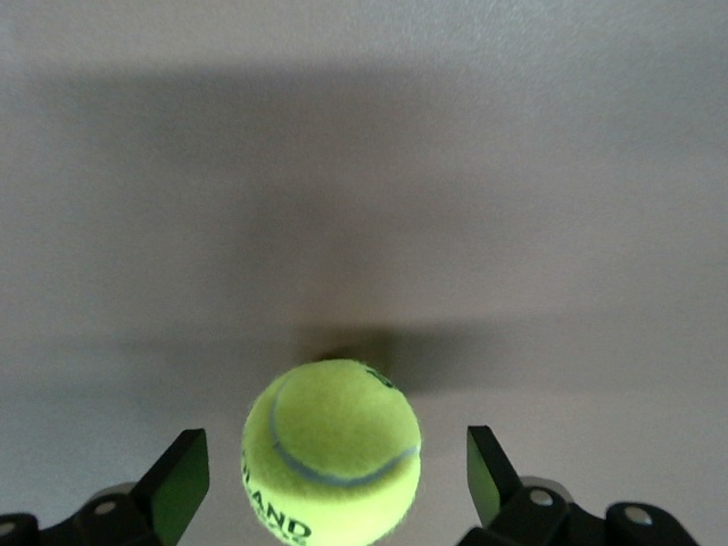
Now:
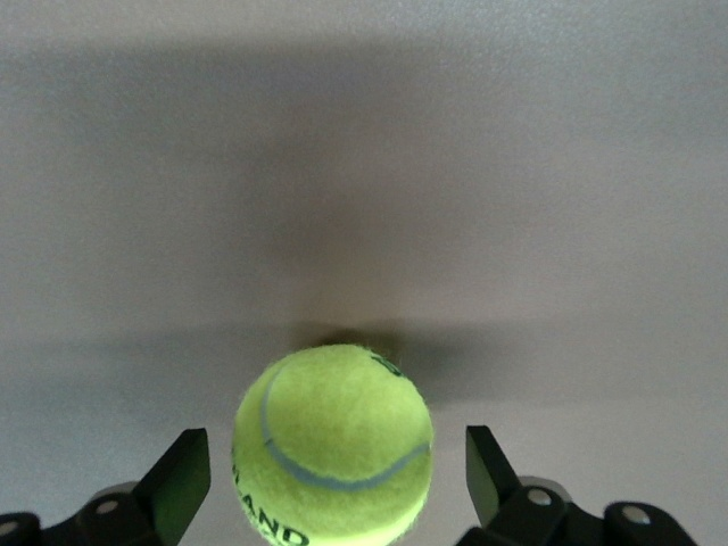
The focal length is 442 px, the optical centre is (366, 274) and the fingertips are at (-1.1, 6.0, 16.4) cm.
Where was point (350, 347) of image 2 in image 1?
[348, 362]
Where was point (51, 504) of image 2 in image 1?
[54, 505]
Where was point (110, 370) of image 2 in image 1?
[119, 370]
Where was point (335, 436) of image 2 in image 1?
[335, 439]
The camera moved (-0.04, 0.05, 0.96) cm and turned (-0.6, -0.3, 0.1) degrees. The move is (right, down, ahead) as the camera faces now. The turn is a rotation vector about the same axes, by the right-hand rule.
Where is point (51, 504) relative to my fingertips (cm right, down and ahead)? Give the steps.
Match in image 1: (54, 505)
Lens distortion: small
Without the rotation = (54, 505) rotated by (0.6, 0.3, -0.1) degrees = (60, 499)
Parallax in x = 60 - 51 = 9 px, too small to triangulate
Depth ≈ 21.7 cm
Right of the camera ≈ -15.7 cm
Down from the camera ≈ 11.4 cm
From the fingertips = (right, down, depth) - fingertips = (-15.7, 11.4, 21.7) - (-1.1, 6.0, 16.4) = (-14.6, 5.4, 5.3) cm
Between the fingers? no
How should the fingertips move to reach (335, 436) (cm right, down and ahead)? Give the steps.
Match in image 1: (335, 439)
Lens distortion: small
Without the rotation = (335, 439) rotated by (0.6, 0.3, -0.1) degrees = (338, 434)
Parallax in x = 338 - 335 = 3 px, too small to triangulate
Depth ≈ 12.3 cm
Right of the camera = (x - centre x) × depth / focal length = (335 - 366) × 12.3 / 442 = -0.9 cm
Down from the camera = (y - centre y) × depth / focal length = (436 - 274) × 12.3 / 442 = 4.5 cm
From the fingertips = (right, down, depth) - fingertips = (-0.9, 4.5, 12.3) - (-1.1, 6.0, 16.4) = (0.2, -1.5, -4.1) cm
Between the fingers? no
